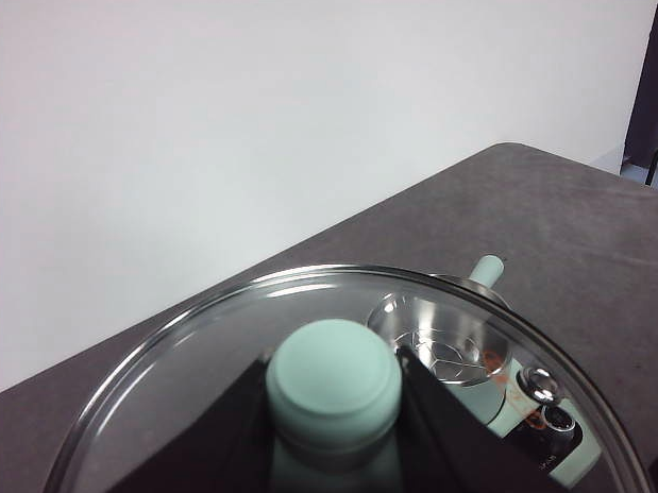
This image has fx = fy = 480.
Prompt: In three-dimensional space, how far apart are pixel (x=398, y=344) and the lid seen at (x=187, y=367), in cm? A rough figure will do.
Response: about 7 centimeters

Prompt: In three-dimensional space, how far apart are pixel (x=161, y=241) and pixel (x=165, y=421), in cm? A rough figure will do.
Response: about 62 centimeters

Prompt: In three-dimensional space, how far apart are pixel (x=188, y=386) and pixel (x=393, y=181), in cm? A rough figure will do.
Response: about 87 centimeters

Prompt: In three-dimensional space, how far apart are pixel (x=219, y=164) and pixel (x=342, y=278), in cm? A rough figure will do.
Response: about 60 centimeters

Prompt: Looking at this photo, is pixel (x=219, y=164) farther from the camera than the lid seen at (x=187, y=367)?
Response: yes

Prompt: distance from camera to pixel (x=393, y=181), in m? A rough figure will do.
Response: about 0.99 meters

